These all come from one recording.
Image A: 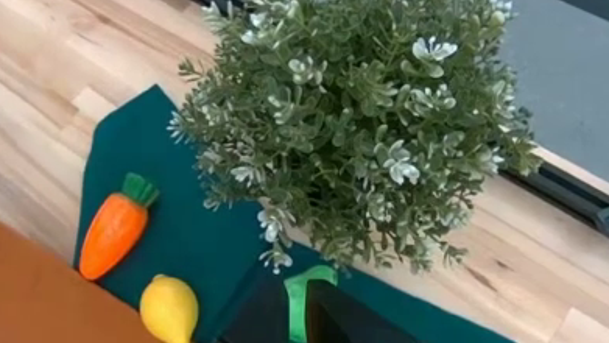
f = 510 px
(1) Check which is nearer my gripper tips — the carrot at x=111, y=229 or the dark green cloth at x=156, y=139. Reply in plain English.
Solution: Go with the carrot.
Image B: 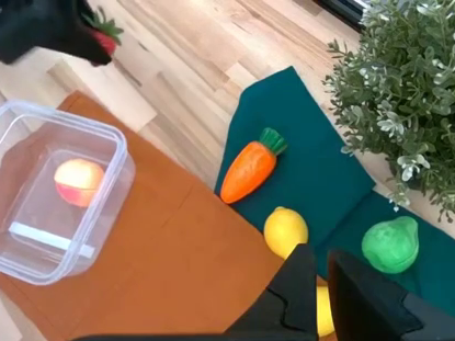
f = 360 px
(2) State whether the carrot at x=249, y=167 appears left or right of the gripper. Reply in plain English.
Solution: The answer is left.
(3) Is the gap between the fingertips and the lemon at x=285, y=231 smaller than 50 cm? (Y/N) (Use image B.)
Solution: Y
